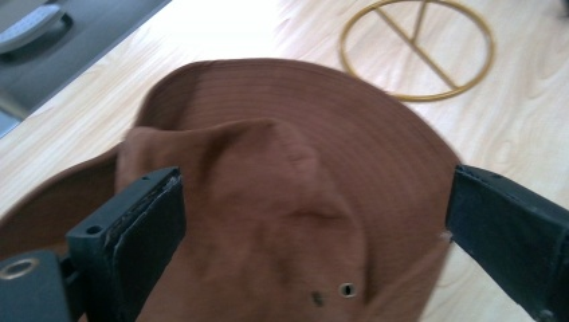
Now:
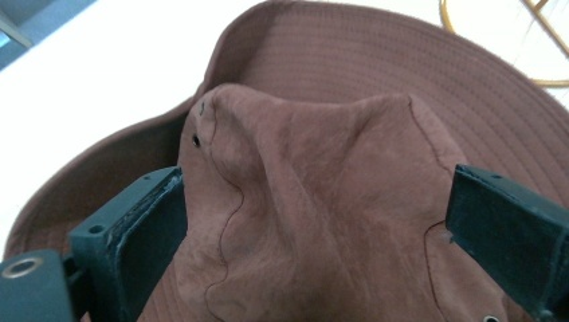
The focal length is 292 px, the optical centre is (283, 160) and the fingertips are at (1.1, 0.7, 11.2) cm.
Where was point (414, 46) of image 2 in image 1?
[308, 83]
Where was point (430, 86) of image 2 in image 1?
[325, 112]
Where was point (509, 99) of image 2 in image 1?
[380, 114]
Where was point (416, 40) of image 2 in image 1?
[310, 78]
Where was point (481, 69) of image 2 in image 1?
[357, 93]
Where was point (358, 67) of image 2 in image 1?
[270, 105]
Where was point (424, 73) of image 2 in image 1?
[319, 102]
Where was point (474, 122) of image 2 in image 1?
[360, 136]
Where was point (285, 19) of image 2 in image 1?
[208, 76]
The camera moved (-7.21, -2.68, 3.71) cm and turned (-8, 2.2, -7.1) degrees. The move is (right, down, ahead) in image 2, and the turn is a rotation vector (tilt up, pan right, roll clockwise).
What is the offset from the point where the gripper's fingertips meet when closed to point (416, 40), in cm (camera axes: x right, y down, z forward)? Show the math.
In image 1: (310, 78)
Lens distortion: small
Without the rotation = (310, 78) rotated by (8, -2.2, 7.1) degrees = (313, 36)
Disparity in x = 313 − 416 = -103 px
Pixels from centre = 313 − 283 = 30 px
Depth = (focal length × move right − pixels from centre × move ahead) / disparity = (292 × (-7.21) − 30 × 3.71) / (-103) = (-2105.32 − 111.3) / (-103) = -2216.62 / (-103) = 21.5 cm
Right of the camera ≈ 10.0 cm
Down from the camera ≈ -9.0 cm
From the fingertips = (right, down, depth) − fingertips = (10.0, -9.0, 21.5) − (1.1, 0.7, 11.2) = (8.9, -9.7, 10.3) cm
Would closing now pinch that exact spot? no
